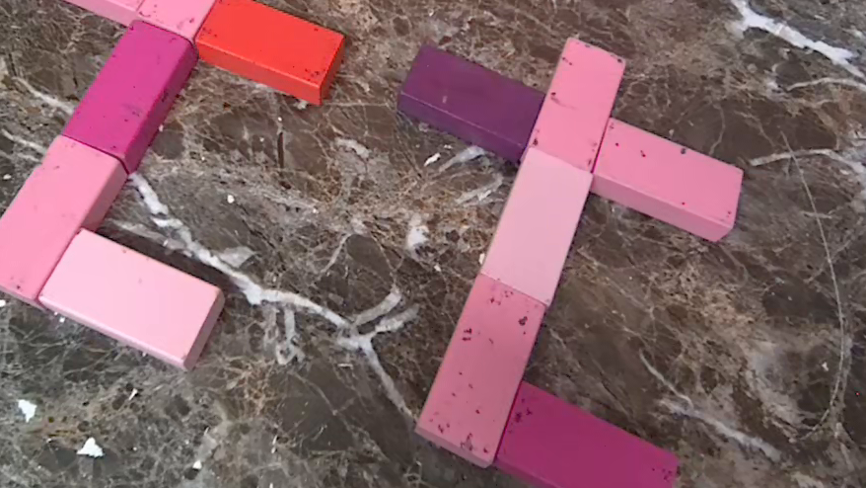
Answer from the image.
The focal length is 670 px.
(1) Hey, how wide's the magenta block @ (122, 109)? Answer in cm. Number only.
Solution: 3.2
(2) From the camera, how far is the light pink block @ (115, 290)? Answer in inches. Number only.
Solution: 9.8
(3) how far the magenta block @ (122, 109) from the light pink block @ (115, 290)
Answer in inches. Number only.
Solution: 2.9
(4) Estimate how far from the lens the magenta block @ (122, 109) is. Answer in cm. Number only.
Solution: 27.6
